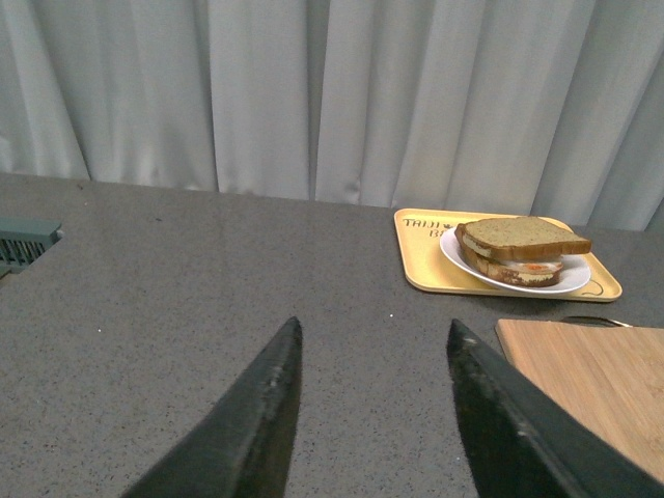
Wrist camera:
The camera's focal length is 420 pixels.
pixel x=175, y=316 camera range: 49.4 centimetres
pixel x=353, y=36 camera range: 61.5 centimetres
pixel x=461, y=16 camera range: 57.9 centimetres
